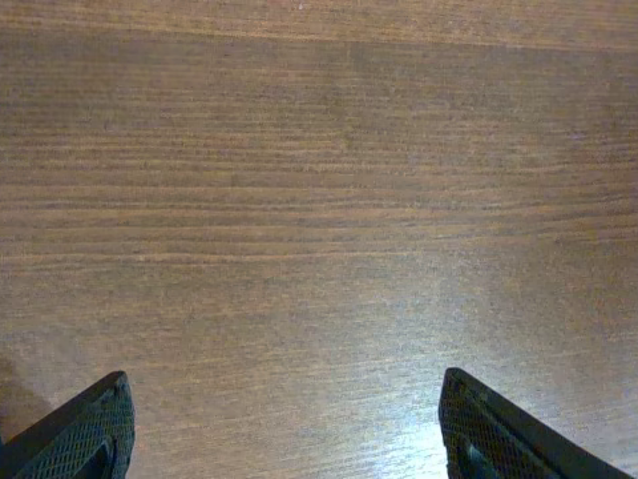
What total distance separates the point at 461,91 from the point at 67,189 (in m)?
0.197

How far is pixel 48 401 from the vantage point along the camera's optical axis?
0.593 feet

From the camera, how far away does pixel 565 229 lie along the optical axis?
0.808 feet

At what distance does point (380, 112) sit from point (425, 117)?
2.4 cm

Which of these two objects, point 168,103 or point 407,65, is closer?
point 168,103

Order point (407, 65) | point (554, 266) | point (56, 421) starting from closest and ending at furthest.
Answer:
point (56, 421) → point (407, 65) → point (554, 266)

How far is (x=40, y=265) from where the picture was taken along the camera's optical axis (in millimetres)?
179

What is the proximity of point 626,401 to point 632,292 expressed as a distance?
0.209 ft

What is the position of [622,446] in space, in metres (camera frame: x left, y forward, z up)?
(-0.176, 0.261, -0.120)

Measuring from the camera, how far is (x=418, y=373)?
8.89 inches

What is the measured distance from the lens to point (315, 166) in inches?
8.24

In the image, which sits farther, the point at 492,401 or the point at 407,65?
the point at 407,65

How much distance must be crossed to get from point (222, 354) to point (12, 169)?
0.123 metres

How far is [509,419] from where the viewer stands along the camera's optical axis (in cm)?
7.2

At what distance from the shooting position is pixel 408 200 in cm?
22.2

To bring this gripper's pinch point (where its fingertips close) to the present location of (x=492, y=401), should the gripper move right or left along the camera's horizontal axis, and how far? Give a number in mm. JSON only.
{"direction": "right", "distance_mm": 38}

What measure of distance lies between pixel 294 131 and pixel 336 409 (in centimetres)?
13.8

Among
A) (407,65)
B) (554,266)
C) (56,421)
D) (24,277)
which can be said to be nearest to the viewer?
(56,421)

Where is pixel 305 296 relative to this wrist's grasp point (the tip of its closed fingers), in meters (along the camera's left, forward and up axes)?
(0.000, 0.115, 0.007)

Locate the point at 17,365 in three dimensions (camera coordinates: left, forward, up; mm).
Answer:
(131, 177, -55)

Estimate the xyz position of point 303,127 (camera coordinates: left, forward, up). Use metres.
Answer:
(0.008, 0.207, 0.054)

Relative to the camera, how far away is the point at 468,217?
231mm

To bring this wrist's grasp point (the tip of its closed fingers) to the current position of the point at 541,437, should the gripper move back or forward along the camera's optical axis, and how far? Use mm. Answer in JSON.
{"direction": "back", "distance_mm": 29}

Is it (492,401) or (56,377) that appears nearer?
(492,401)

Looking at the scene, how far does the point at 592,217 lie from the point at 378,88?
0.143 metres

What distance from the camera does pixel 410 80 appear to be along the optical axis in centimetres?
22.1

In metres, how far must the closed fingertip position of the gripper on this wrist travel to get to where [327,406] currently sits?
0.129
